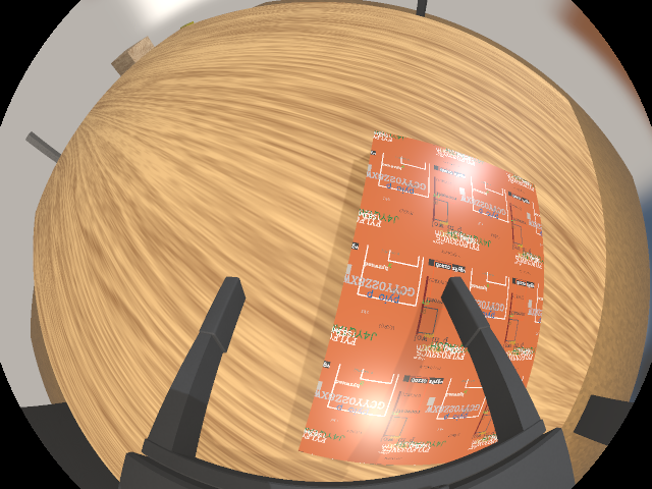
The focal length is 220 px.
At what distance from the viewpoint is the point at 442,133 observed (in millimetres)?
162

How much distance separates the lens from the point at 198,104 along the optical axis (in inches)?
8.18

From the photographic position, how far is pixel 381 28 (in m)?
0.24

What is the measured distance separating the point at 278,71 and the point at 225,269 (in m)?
0.25

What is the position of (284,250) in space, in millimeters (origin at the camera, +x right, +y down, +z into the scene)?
(-28, 4, 144)

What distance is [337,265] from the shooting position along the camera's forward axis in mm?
138

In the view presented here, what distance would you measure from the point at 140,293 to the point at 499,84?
535 mm

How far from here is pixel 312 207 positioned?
151mm

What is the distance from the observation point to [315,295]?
0.13 meters

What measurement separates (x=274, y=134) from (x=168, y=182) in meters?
0.12

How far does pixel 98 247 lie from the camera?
16.6 cm

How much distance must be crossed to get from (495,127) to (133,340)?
434 mm

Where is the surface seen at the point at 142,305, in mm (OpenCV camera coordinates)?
(-168, 55, 141)

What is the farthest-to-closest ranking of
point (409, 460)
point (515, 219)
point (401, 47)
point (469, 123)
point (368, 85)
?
1. point (401, 47)
2. point (368, 85)
3. point (469, 123)
4. point (515, 219)
5. point (409, 460)

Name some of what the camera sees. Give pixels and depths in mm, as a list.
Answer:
- book (400, 318): 107 mm

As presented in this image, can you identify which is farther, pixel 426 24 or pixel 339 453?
pixel 426 24

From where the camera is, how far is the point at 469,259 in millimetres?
112

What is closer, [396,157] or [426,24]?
[396,157]
